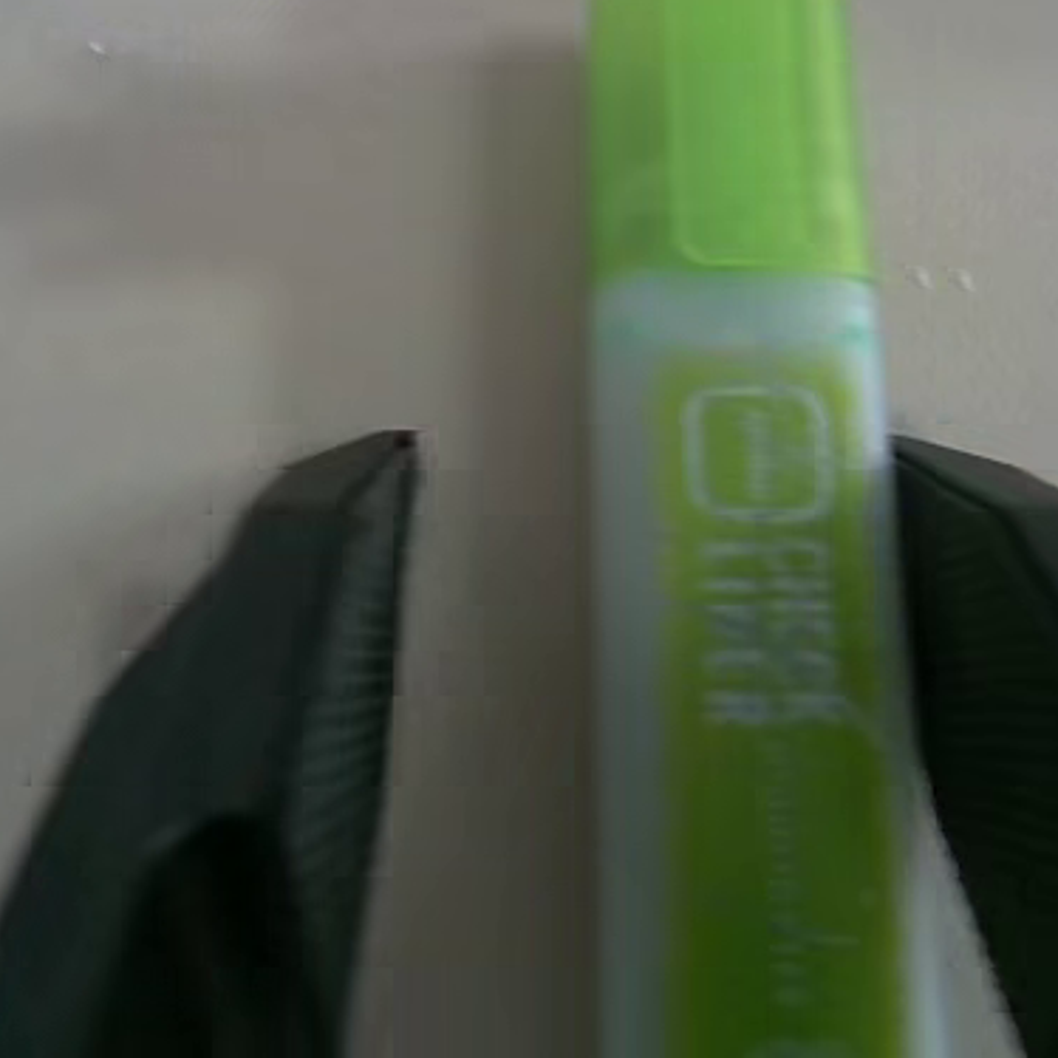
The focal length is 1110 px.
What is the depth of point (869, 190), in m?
0.12
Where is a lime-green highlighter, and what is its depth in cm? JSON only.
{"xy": [765, 929], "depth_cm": 7.9}
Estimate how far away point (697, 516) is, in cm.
8.8
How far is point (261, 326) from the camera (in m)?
0.11
